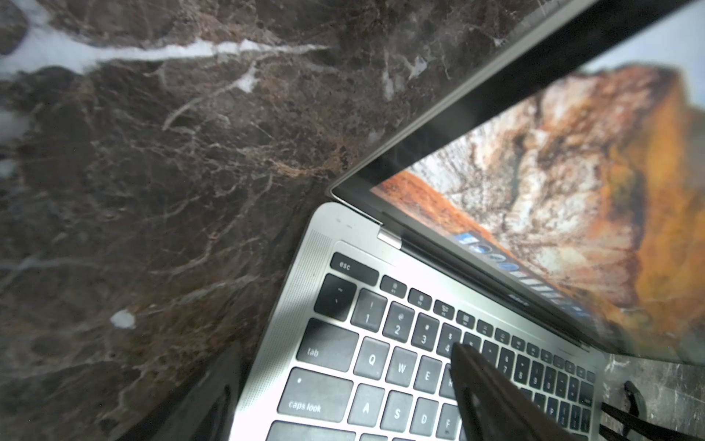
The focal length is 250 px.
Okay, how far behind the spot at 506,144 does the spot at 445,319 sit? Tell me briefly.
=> About 7 cm further away.
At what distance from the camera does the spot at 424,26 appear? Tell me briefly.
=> 15 cm.
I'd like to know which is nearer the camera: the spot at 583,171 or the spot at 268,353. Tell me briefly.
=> The spot at 583,171 is closest.
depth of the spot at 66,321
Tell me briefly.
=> The camera is 8 cm from the spot at 66,321.
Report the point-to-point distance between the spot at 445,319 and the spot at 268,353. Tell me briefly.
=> Around 9 cm, point to point.
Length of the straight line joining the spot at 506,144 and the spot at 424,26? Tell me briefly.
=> Around 13 cm, point to point.
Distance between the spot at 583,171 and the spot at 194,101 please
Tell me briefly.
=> approx 13 cm
